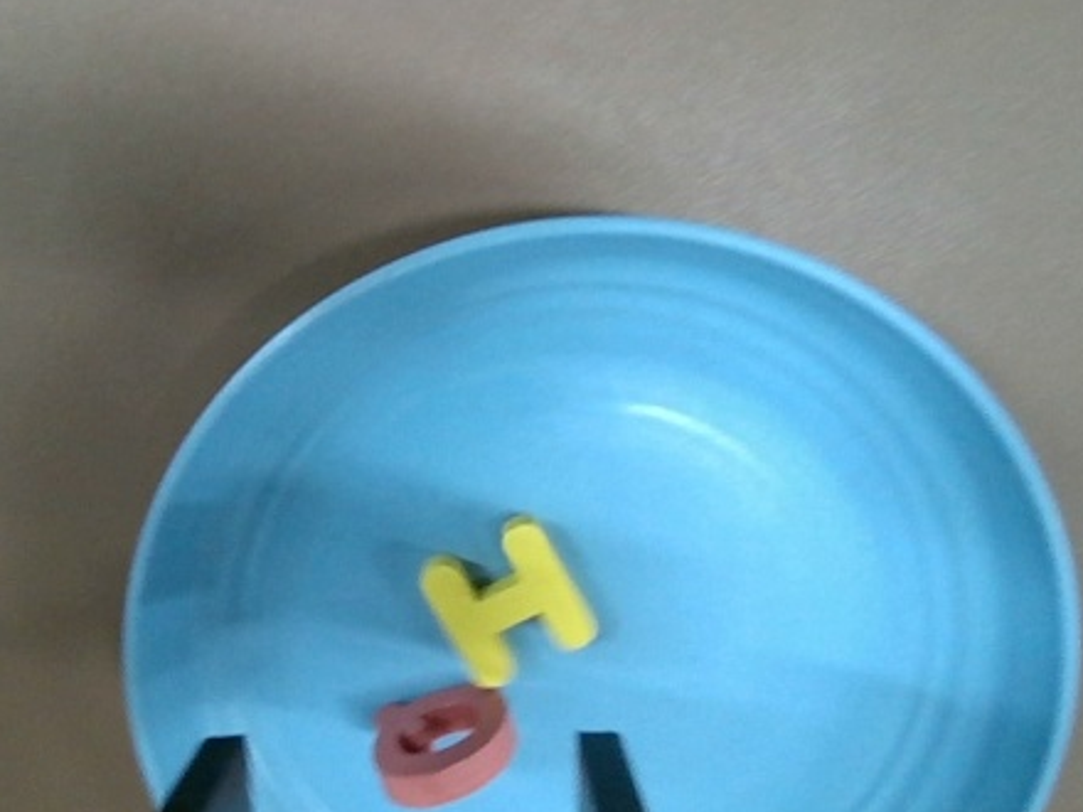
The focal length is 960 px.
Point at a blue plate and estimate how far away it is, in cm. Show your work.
Position in the image: (801, 515)
Edge pixels: (130, 704), (1051, 502)
Apparent size = √((1051 − 130)² + (704 − 502)²) = 943 px
True size ≈ 19.1 cm
Distance from the camera = focal length × true size / apparent size = 960 × 19.1 / 943 = 19.4 cm
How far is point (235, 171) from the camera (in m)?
0.20
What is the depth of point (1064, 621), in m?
0.19
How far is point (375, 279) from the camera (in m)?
0.18
